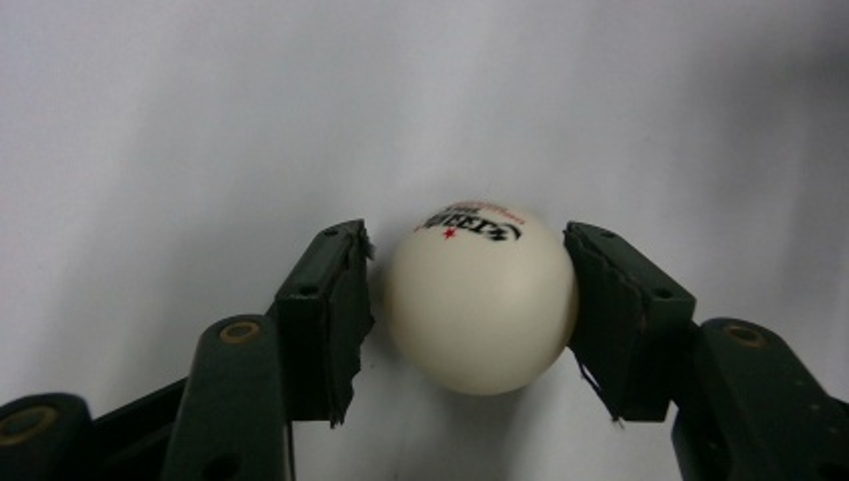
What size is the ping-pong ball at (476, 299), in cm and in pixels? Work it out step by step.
True span ≈ 3.3 cm
Opposite edges: (385, 299), (575, 299)
Span in pixels = 575 − 385 = 190 px
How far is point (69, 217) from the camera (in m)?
0.11
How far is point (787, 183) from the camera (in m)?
0.13
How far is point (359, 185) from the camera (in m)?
0.12
